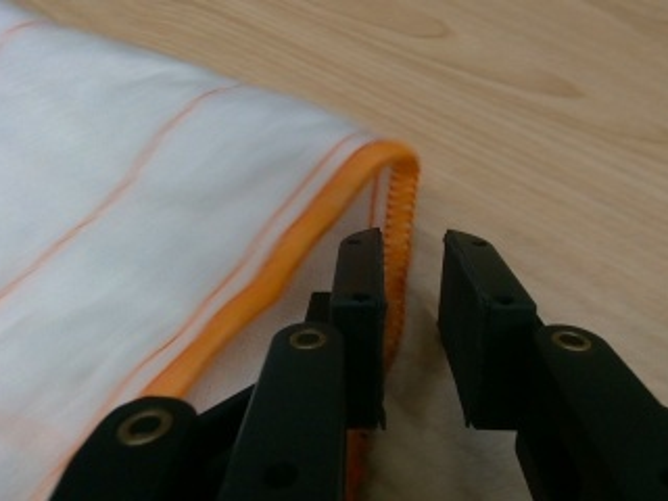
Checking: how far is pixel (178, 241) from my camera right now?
Approximately 3.9 inches.
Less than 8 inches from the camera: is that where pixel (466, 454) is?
Yes.
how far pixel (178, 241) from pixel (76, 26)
Approximately 3.9 inches.
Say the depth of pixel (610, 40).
Approximately 6.4 inches.
